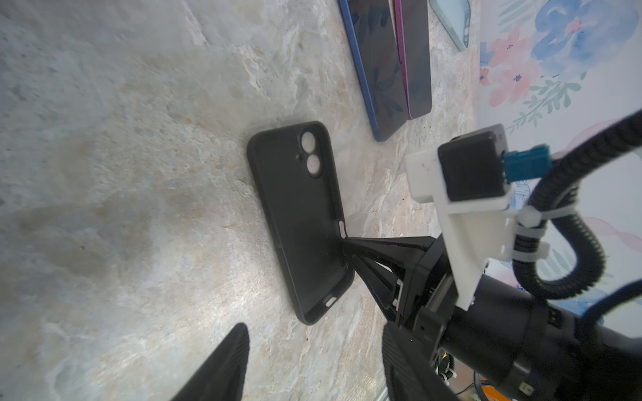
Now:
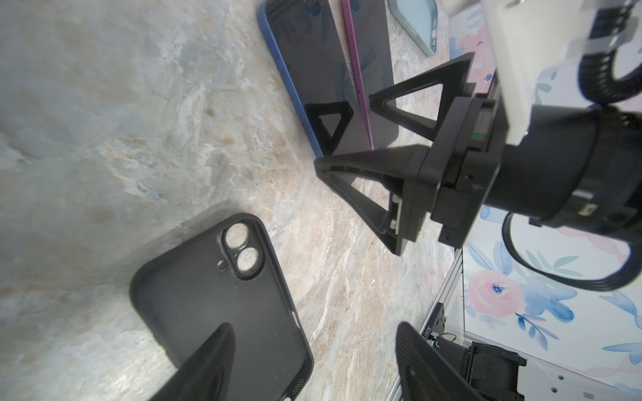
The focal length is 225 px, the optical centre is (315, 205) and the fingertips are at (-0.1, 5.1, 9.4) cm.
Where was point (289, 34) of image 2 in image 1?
[352, 3]
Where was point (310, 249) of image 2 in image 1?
[355, 180]
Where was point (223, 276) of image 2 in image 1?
[297, 169]
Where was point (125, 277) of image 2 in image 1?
[243, 142]
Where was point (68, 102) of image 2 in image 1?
[229, 14]
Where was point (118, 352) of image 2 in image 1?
[233, 193]
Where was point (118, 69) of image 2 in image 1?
[255, 1]
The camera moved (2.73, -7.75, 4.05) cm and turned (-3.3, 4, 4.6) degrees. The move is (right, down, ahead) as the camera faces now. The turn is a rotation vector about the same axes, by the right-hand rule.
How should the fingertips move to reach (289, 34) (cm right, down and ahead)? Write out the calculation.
Match in image 1: (352, 3)
Lens distortion: small, but non-square pixels can throw off triangulation
Depth ≈ 15.5 cm
Right of the camera ≈ -1.8 cm
Down from the camera ≈ -11.1 cm
Offset = (right, down, depth) - fingertips = (-1.8, -11.1, 15.5) - (-0.1, 5.1, 9.4) = (-1.7, -16.2, 6.1) cm
Is that point where the fingertips would close? no
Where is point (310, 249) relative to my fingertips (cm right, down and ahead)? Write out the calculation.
Match in image 1: (355, 180)
Lens distortion: small
Corrected for the turn = (355, 180) rotated by (3.3, -4, -4.6) degrees = (337, 165)
Disparity in y = 165 - 249 = -84 px
Pixels from centre = 165 - 205 = -40 px
Depth = (focal length * move down - pixels from centre * move ahead) / disparity = (225 * (-7.75) - (-40) * 4.05) / (-84) = (-1743.75 - (-162)) / (-84) = -1581.75 / (-84) = 18.8 cm
Right of the camera ≈ -0.4 cm
Down from the camera ≈ 3.4 cm
Offset = (right, down, depth) - fingertips = (-0.4, 3.4, 18.8) - (-0.1, 5.1, 9.4) = (-0.3, -1.7, 9.4) cm
Is that point where the fingertips would close? no
